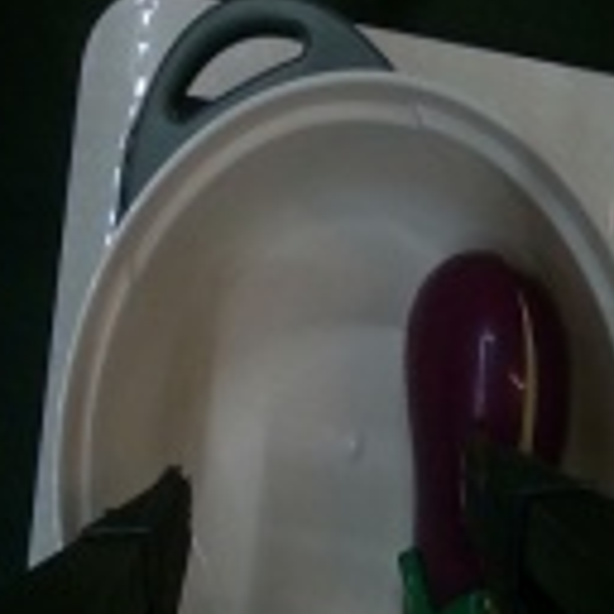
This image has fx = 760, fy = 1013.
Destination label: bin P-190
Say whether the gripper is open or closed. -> Open
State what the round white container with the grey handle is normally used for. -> It is normally used for holding food or other items.
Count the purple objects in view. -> One
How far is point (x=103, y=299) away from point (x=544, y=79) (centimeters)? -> About 12.5 centimeters.
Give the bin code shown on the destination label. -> P-190
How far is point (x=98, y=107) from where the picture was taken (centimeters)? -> About 19.4 centimeters.
